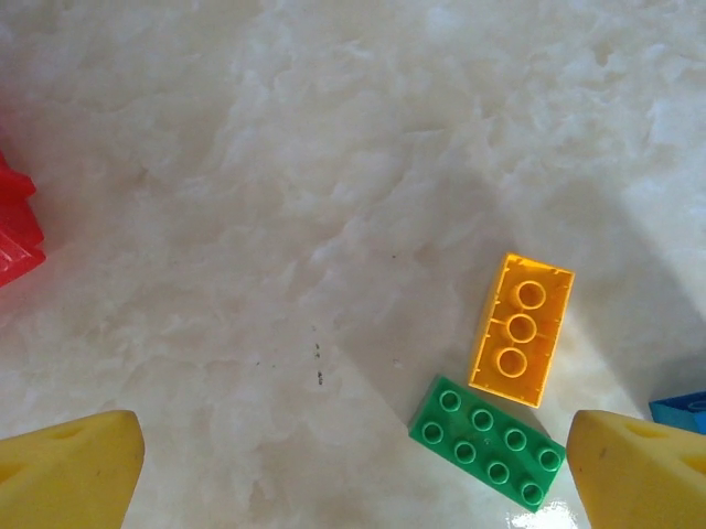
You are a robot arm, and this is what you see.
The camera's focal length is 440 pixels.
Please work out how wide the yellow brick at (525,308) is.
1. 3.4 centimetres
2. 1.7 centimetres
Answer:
1.
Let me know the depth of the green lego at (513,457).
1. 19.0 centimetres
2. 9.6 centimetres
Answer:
1.
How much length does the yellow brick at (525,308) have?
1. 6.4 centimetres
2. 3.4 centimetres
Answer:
1.
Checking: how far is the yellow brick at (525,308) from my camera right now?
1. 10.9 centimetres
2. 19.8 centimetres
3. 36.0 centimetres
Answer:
2.
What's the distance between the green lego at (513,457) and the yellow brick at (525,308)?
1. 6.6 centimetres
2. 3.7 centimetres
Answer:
1.
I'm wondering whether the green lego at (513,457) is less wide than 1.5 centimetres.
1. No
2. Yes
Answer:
1.
